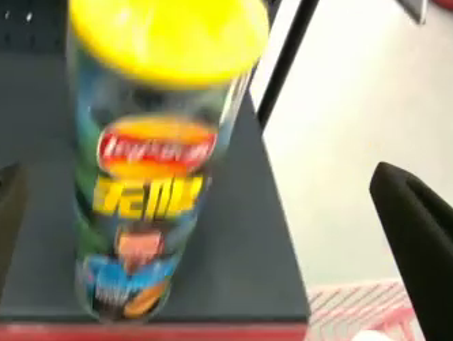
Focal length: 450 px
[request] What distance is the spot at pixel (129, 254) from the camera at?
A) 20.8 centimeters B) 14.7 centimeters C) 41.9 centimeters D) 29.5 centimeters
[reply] A)
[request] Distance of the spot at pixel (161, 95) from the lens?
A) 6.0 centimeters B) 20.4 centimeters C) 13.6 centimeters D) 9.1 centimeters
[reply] C)
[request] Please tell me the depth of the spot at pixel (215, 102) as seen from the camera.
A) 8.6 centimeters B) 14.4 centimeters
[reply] B)
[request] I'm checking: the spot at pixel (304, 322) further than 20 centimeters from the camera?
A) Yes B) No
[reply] A)
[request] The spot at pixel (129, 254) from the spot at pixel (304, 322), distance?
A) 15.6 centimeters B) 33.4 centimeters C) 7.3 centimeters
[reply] A)
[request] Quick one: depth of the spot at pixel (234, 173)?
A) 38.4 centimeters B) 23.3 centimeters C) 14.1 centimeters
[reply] A)
